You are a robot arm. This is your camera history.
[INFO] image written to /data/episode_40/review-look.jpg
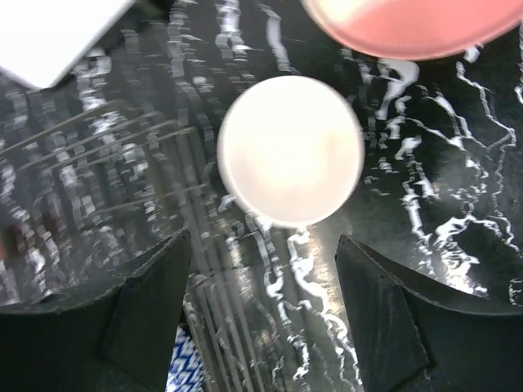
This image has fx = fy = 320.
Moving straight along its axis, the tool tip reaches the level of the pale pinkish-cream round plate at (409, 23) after 7 inches.
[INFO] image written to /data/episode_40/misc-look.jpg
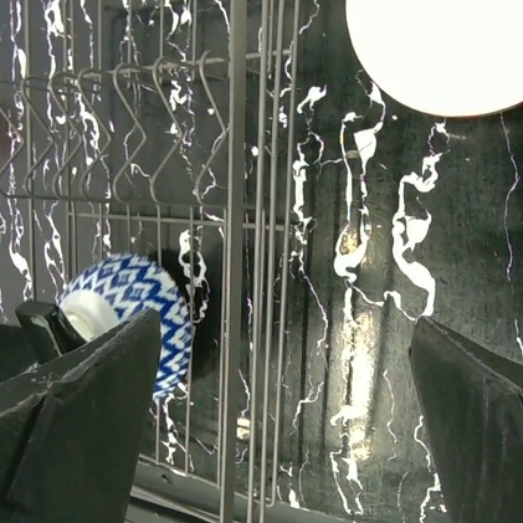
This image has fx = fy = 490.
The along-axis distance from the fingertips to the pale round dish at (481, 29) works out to 5 inches.
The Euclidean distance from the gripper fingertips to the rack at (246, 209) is 8 inches.
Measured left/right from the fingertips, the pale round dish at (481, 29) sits 3 inches right.
